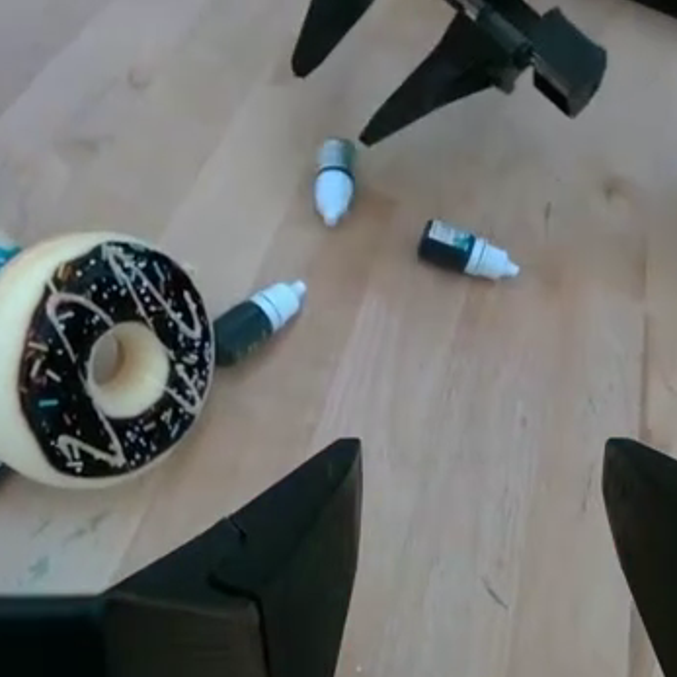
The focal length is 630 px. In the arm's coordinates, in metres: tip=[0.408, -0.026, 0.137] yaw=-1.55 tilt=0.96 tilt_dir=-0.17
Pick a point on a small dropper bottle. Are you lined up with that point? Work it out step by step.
Small dropper bottle: at (246, 322)
Spot straight below the gripper: (351, 616)
Error right in the image ~ -0.052 m
Error up in the image ~ 0.103 m
Image right, in the arm's axes = (cos(yaw), sin(yaw)) = (cos(-1.55), sin(-1.55)) = (0.021, -1.000)
Image up, in the arm's axes = (-sin(yaw), cos(yaw)) = (1.000, 0.021)
Move = error right * image right + error up * image up = -0.052 * (0.021, -1.000) + 0.103 * (1.000, 0.021) = (0.102, 0.054) m
Goal = tip + move = (0.408, -0.026) + (0.102, 0.054) = (0.510, 0.028) m
Distance to move = sqrt(0.102**2 + 0.054**2) = 0.115 m
Lined up (within 0.02 m)? 0.115 >= 0.02, so no
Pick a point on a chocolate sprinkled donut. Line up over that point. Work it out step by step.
Chocolate sprinkled donut: at (88, 358)
Spot straight below the gripper: (351, 616)
Error right in the image ~ -0.093 m
Error up in the image ~ 0.058 m
Image right, in the arm's axes = (cos(yaw), sin(yaw)) = (cos(-1.55), sin(-1.55)) = (0.021, -1.000)
Image up, in the arm's axes = (-sin(yaw), cos(yaw)) = (1.000, 0.021)
Move = error right * image right + error up * image up = -0.093 * (0.021, -1.000) + 0.058 * (1.000, 0.021) = (0.056, 0.094) m
Goal = tip + move = (0.408, -0.026) + (0.056, 0.094) = (0.464, 0.068) m
Distance to move = sqrt(0.056**2 + 0.094**2) = 0.109 m
Lined up before the move (within 0.02 m)? 0.109 >= 0.02, so no
